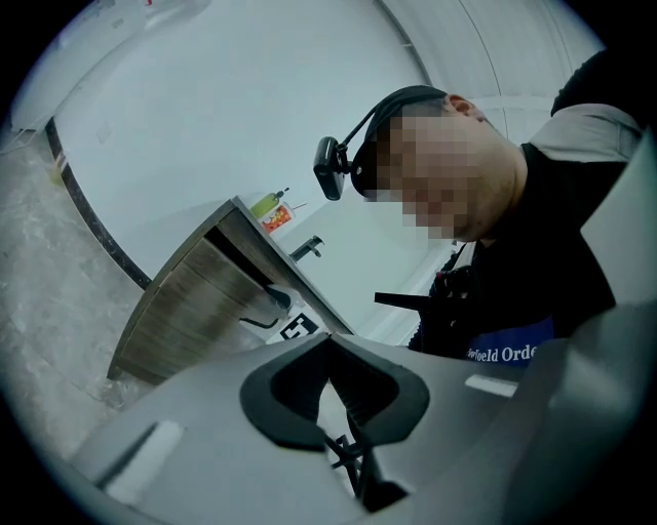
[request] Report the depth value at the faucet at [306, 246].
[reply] 78.5 centimetres
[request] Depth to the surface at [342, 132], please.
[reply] 76.3 centimetres
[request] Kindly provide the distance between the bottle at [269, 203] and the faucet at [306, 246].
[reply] 27.8 centimetres
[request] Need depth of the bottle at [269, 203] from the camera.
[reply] 61.6 centimetres
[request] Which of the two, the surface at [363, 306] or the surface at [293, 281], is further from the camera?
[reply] the surface at [363, 306]
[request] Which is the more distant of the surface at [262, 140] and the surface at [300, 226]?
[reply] the surface at [300, 226]
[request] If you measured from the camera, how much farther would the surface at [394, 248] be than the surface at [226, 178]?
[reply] 98.7 centimetres
